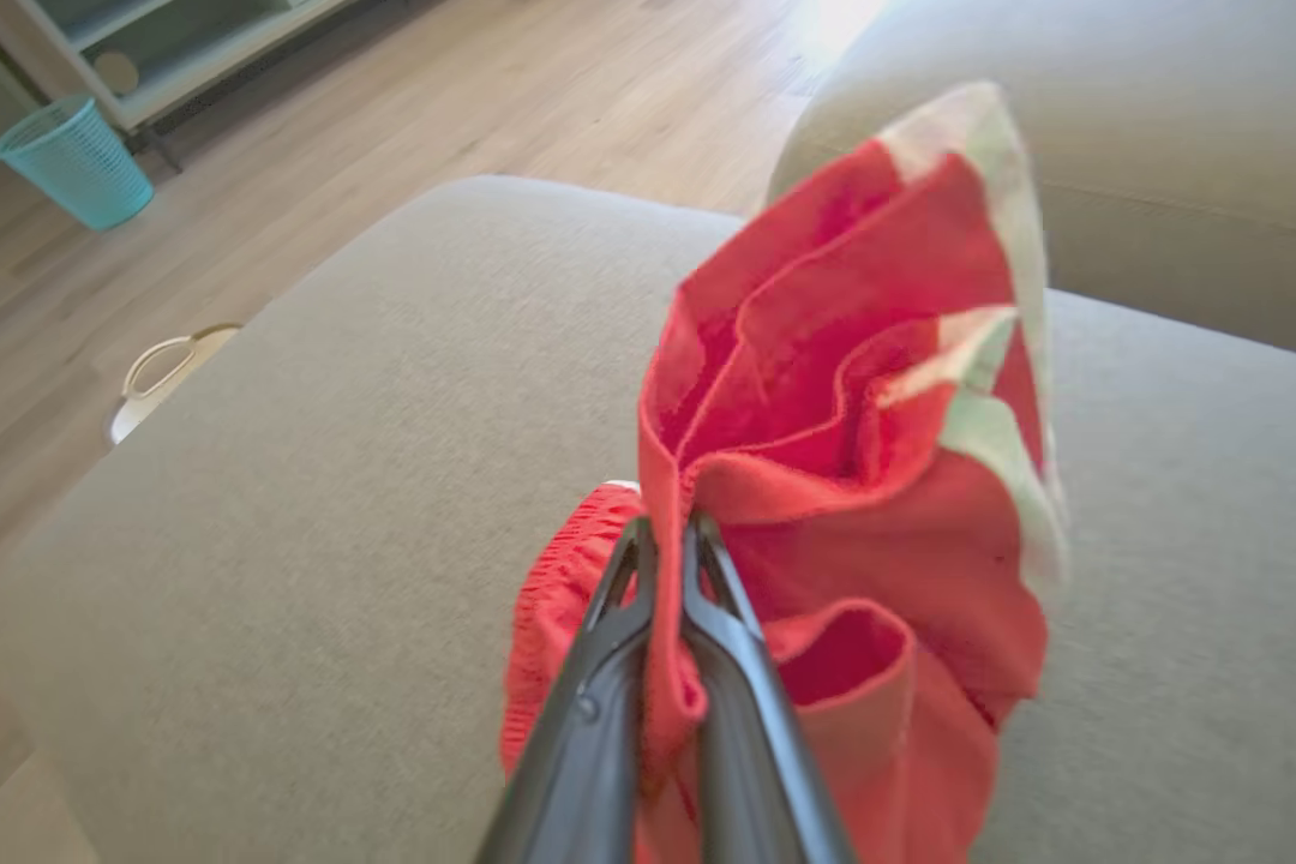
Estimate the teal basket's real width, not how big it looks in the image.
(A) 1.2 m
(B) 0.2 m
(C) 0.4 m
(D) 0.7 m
B

